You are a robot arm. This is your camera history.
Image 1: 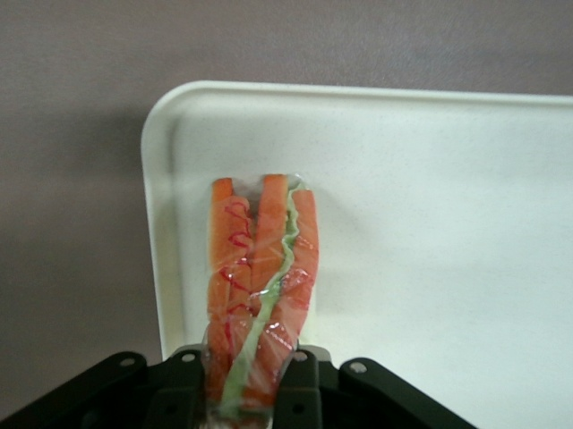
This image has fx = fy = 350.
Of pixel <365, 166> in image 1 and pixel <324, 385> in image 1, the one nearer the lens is pixel <324, 385> in image 1.
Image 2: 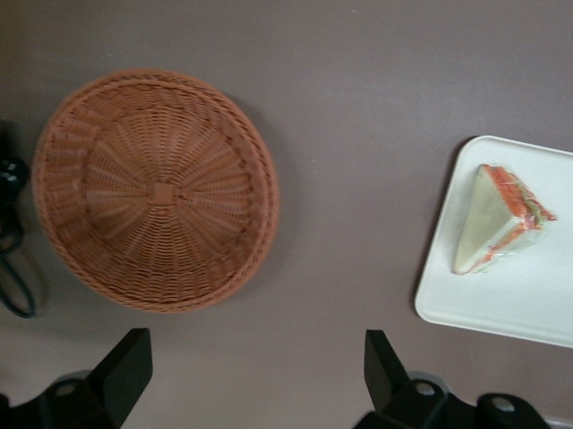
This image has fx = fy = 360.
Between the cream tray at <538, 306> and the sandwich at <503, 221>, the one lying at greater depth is the cream tray.
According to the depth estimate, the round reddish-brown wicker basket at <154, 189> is 46.9 centimeters from the camera.
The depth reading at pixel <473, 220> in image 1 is 19.7 centimeters.
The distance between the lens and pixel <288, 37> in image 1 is 16.8 centimeters.
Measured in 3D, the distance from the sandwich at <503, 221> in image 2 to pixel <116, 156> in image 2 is 46.9 centimeters.
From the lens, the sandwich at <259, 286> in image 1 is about 12.5 centimeters away.
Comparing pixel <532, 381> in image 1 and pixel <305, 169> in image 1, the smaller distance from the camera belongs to pixel <305, 169> in image 1.
